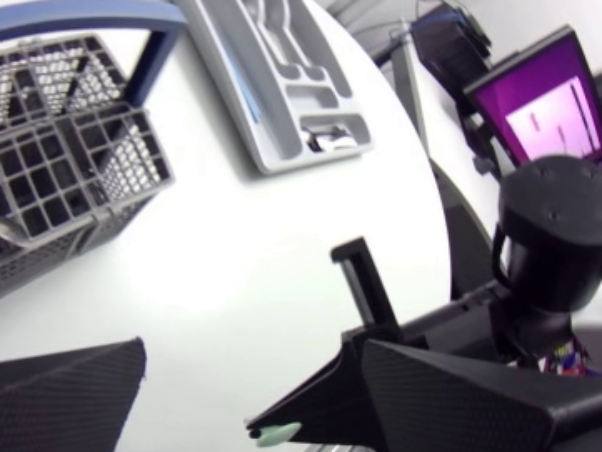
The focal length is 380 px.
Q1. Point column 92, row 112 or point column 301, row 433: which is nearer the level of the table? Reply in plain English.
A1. Of point column 92, row 112 and point column 301, row 433, point column 92, row 112 is lower.

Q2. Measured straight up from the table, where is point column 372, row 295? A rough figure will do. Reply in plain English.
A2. Measured up from the table, point column 372, row 295 is at 21 cm.

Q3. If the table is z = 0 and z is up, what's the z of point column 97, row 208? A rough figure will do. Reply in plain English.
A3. Point column 97, row 208 is 12 cm above the table.

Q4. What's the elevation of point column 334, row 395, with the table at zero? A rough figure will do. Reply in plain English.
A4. Point column 334, row 395 is 20 cm above the table.

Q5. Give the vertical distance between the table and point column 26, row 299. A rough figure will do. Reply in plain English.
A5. Point column 26, row 299 is 0 cm above the table.

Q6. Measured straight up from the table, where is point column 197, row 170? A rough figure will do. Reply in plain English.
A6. Point column 197, row 170 is 0 cm above the table.

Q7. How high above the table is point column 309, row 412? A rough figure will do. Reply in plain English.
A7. Point column 309, row 412 is 18 cm above the table.

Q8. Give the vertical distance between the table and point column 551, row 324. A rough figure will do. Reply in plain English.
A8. Point column 551, row 324 is 30 cm above the table.

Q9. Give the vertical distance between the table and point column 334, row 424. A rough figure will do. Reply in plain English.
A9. Relative to the table, the height of point column 334, row 424 is 19 cm.

